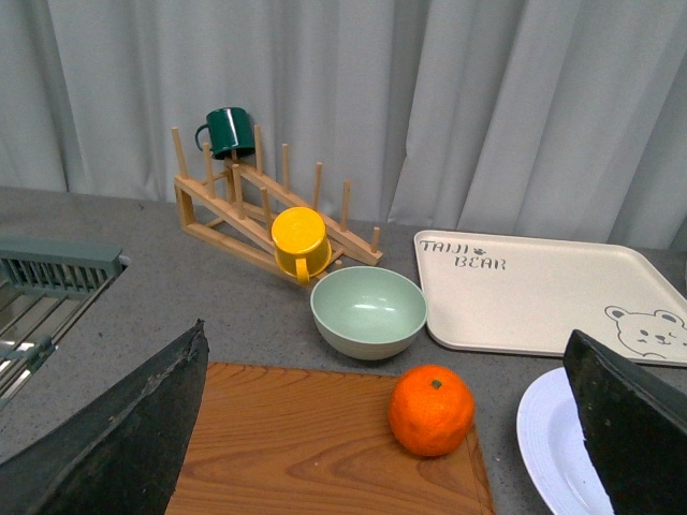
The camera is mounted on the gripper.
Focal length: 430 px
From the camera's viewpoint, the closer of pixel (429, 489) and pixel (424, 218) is pixel (429, 489).
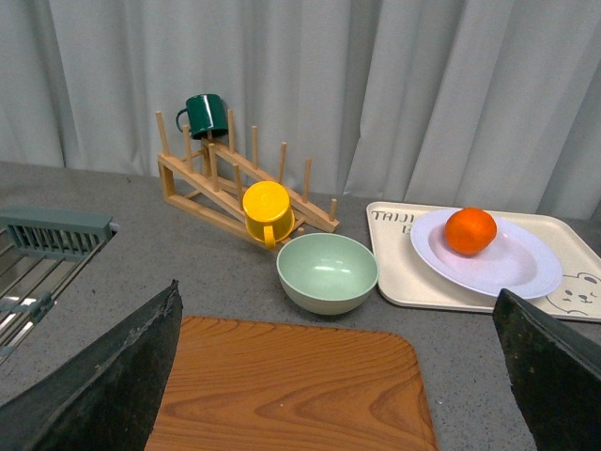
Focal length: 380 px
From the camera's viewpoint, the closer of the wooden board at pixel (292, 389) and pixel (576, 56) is the wooden board at pixel (292, 389).
